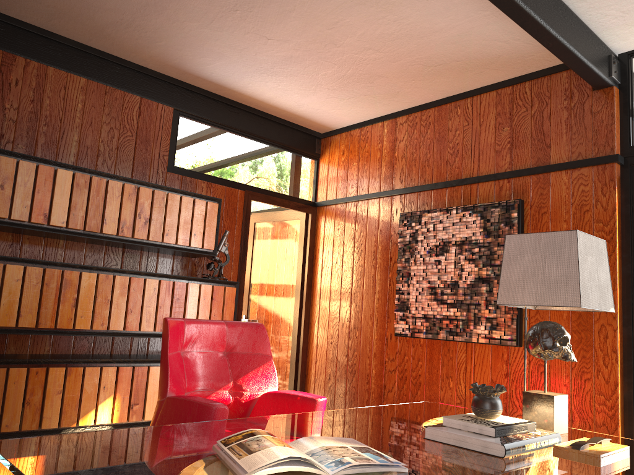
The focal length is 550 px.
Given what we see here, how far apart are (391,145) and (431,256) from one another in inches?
38.6

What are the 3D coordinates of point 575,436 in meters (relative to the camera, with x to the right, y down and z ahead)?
(0.94, 0.72, 1.99)

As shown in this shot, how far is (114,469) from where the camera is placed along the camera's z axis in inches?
48.0

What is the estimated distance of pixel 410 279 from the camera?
148 inches

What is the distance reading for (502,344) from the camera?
10.6 ft

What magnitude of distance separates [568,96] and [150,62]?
2604mm

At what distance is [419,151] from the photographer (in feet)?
13.0

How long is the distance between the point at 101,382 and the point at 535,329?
7.52 ft

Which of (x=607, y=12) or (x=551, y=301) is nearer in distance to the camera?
(x=551, y=301)

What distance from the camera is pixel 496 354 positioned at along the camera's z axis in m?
3.29

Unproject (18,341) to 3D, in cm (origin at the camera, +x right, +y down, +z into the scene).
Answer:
(-167, 58, 307)

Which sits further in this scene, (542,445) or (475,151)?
(475,151)

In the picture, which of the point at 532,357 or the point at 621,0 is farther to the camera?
the point at 532,357

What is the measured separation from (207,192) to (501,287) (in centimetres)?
244

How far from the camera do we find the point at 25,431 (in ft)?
9.20

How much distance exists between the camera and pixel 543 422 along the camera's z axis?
1997mm

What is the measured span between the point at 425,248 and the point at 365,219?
665mm

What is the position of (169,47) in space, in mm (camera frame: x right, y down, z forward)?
(-905, -1167, 3364)

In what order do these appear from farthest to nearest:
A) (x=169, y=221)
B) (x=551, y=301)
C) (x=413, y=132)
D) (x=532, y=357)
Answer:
(x=413, y=132) → (x=169, y=221) → (x=532, y=357) → (x=551, y=301)

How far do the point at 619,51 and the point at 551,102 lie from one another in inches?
16.7

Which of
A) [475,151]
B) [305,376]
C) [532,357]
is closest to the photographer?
[532,357]

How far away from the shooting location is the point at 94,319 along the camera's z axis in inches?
120

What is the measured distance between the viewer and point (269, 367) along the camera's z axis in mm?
2689
